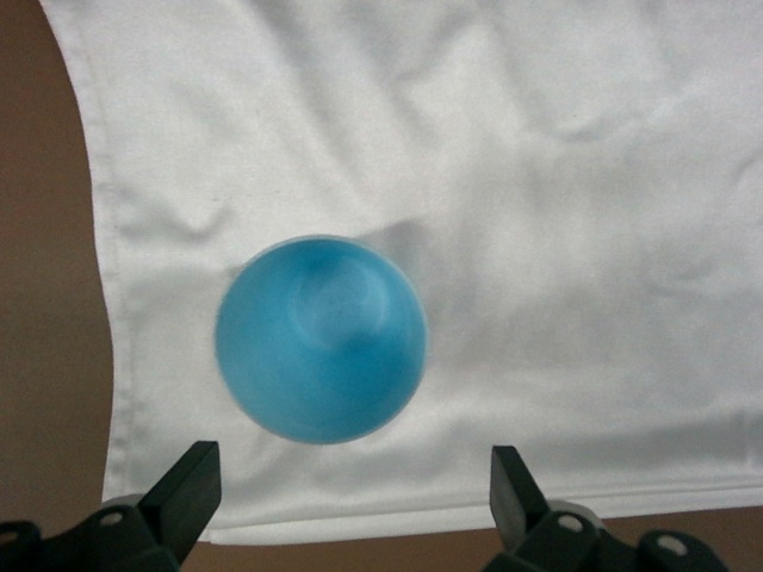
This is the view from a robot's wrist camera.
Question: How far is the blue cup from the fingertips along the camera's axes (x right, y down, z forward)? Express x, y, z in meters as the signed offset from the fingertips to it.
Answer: (-0.014, -0.047, 0.015)

